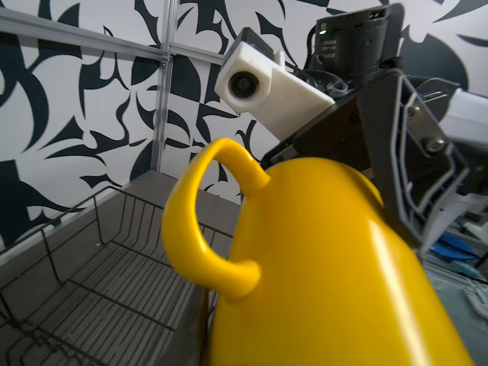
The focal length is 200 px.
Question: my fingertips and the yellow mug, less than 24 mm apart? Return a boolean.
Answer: false

